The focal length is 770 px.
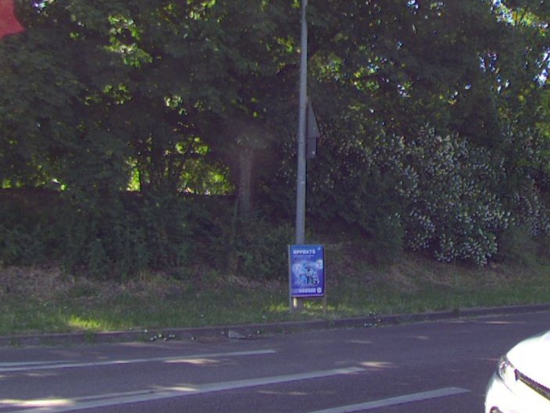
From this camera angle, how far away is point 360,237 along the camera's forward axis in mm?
19546

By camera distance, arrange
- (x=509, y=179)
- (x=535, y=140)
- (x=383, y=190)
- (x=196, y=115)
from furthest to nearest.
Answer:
1. (x=535, y=140)
2. (x=509, y=179)
3. (x=383, y=190)
4. (x=196, y=115)

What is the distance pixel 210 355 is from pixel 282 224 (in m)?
9.95

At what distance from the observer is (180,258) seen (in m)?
15.3

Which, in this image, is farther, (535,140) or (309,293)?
(535,140)

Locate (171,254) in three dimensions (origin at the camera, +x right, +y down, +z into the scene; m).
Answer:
(-2.03, 0.92, 15.41)

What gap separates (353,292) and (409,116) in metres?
8.50

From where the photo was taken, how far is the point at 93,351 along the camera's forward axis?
9.94m

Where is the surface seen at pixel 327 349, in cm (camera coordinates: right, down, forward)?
(70, 181, 1015)

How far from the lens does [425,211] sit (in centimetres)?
2024

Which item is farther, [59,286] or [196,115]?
[196,115]

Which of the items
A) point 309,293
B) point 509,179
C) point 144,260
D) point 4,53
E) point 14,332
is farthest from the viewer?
point 509,179

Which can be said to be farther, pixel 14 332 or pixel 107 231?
pixel 107 231

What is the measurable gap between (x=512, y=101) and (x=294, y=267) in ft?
48.7

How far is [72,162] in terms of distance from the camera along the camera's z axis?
1344 centimetres

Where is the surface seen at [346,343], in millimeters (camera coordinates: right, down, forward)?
(1013, 1837, 10668)

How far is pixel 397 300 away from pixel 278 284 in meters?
2.54

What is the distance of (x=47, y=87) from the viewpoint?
1226 cm

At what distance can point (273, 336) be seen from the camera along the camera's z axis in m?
11.6

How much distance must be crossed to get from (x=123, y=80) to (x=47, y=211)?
348cm

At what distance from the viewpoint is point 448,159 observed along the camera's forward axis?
21129mm

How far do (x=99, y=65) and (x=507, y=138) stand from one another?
15.6 meters

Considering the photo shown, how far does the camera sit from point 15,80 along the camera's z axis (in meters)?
12.0
